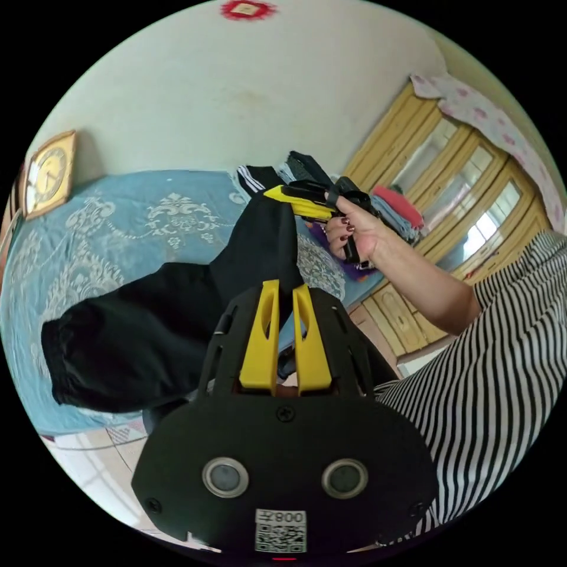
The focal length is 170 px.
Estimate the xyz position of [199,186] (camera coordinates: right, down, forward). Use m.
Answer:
(-0.568, -0.669, 0.873)

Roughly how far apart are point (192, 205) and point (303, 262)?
2.301 feet

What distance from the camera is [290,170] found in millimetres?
1230

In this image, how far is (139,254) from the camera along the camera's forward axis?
49.0 cm

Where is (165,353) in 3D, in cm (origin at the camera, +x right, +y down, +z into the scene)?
(-32.9, 17.2, 35.9)

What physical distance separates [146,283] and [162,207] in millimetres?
512

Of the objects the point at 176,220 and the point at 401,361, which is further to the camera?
the point at 401,361

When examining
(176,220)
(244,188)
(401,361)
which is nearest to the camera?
(176,220)

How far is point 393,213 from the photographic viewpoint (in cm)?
115.4

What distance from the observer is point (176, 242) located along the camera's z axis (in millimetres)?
604

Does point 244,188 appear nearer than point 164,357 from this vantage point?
No

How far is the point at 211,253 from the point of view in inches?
25.83

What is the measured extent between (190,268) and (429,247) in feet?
7.352

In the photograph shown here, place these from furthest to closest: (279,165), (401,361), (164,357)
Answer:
(401,361) → (279,165) → (164,357)

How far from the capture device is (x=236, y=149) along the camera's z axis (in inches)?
40.22

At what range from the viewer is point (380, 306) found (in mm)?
2083

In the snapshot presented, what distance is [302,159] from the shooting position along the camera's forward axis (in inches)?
45.58

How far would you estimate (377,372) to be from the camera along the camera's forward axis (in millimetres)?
492

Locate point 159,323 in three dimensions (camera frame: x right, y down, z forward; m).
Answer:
(-0.363, 0.097, 0.386)

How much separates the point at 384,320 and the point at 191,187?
2583mm

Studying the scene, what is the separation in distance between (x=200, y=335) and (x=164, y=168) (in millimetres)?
1253

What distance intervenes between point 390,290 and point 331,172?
5.577ft
